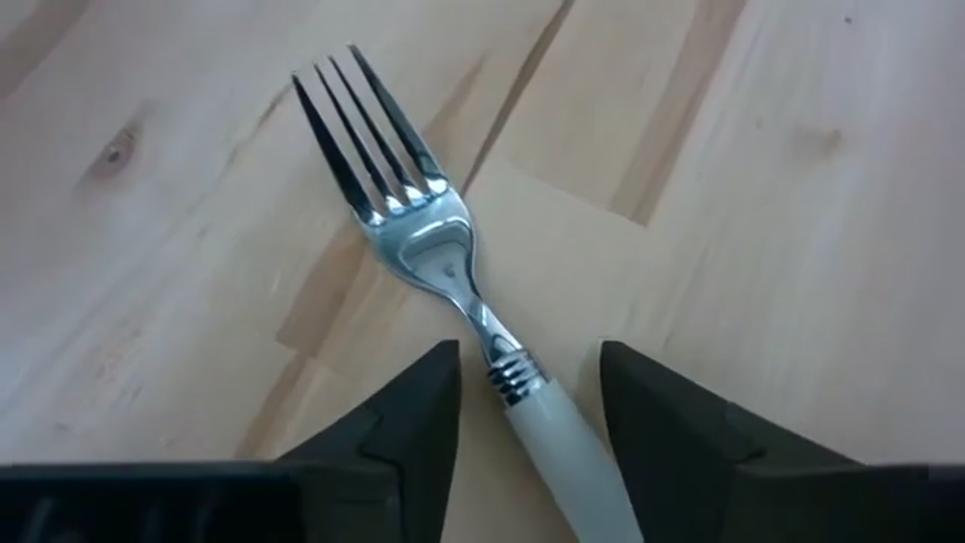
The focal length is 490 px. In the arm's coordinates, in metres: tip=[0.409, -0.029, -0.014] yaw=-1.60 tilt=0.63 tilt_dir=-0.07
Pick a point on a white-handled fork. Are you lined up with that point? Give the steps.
White-handled fork: at (438, 272)
Where the gripper would land if lowered straight down: (531, 361)
Error right in the image ~ -0.021 m
Error up in the image ~ 0.018 m
Image right, in the arm's axes = (cos(yaw), sin(yaw)) = (cos(-1.60), sin(-1.60)) = (-0.029, -1.000)
Image up, in the arm's axes = (-sin(yaw), cos(yaw)) = (1.000, -0.029)
Move = error right * image right + error up * image up = -0.021 * (-0.029, -1.000) + 0.018 * (1.000, -0.029) = (0.019, 0.020) m
Goal = tip + move = (0.409, -0.029) + (0.019, 0.020) = (0.428, -0.009) m
Length of the move = sqrt(0.019**2 + 0.020**2) = 0.028 m
Lined up (within 0.02 m)? 0.028 >= 0.02, so no
